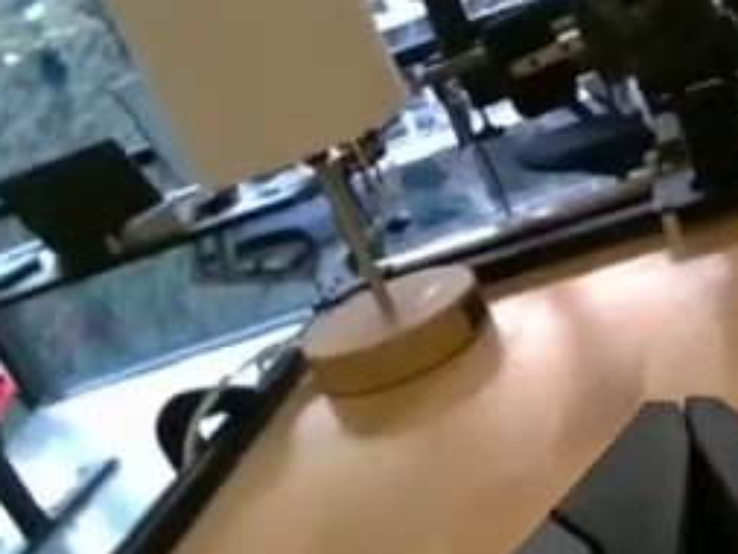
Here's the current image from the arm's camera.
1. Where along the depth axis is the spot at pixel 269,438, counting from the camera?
69.3 centimeters
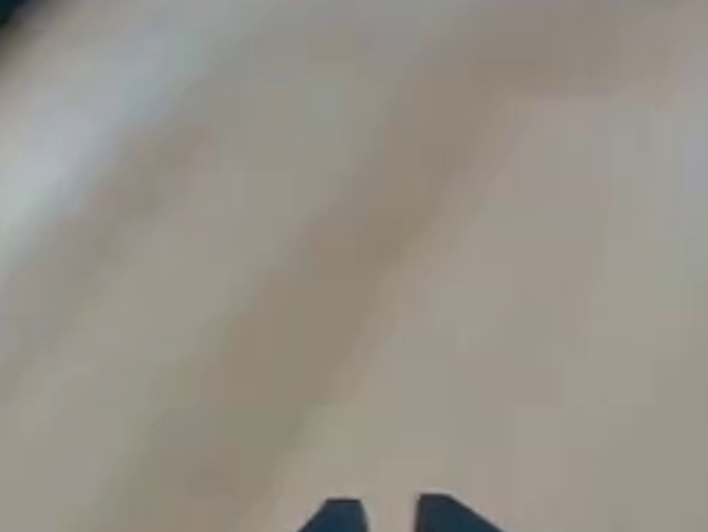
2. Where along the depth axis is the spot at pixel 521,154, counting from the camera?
29.5 centimeters
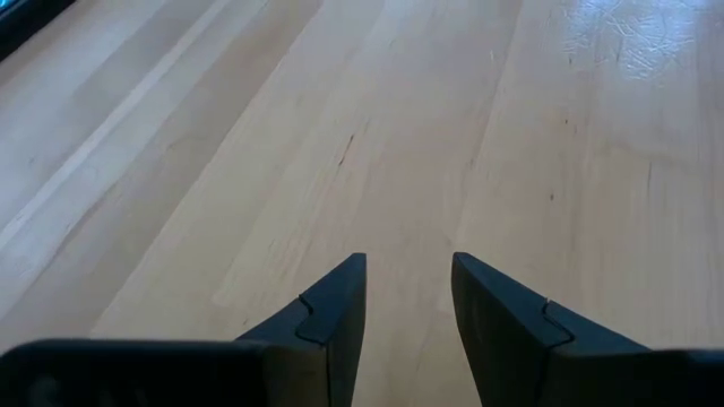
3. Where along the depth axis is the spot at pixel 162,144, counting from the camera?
22.0 centimeters
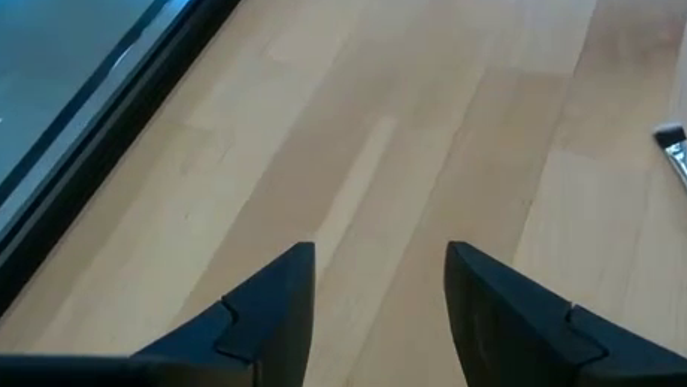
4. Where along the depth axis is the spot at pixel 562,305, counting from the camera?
7.5 centimeters
